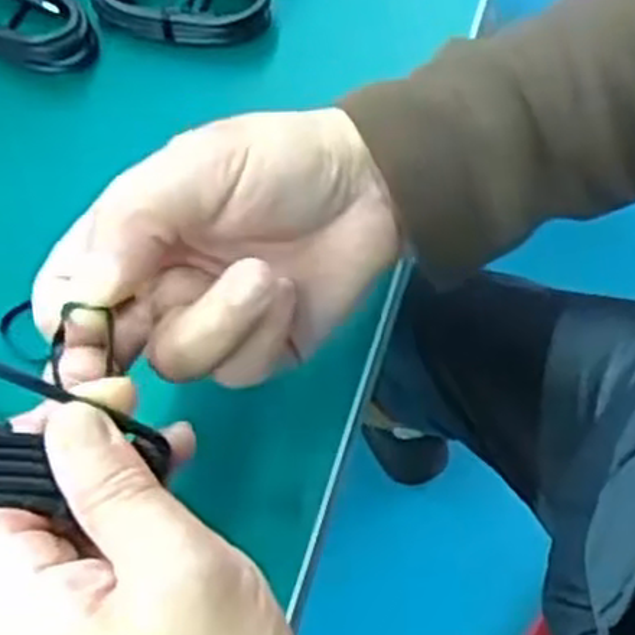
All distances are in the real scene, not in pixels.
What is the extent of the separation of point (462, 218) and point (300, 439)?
10.5cm

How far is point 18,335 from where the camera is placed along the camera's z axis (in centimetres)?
40.4

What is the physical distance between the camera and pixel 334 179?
1.005ft

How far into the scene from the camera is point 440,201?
12.79 inches

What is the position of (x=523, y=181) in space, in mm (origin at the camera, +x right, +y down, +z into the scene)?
(69, -45, 327)

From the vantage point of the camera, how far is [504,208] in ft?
1.085

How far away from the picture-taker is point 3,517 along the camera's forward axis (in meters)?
0.260

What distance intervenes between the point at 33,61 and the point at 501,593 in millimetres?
728

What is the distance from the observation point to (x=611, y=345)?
0.554 meters

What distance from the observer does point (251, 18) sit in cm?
42.4

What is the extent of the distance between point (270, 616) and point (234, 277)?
95 millimetres

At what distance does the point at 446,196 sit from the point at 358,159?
0.034 meters

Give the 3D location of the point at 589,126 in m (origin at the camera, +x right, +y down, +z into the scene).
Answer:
(0.090, -0.063, 0.322)

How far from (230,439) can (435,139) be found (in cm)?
13.6

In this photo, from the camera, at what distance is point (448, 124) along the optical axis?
12.35 inches

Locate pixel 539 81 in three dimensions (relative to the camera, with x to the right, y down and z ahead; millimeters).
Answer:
(73, -77, 321)

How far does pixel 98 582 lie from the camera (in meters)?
0.253
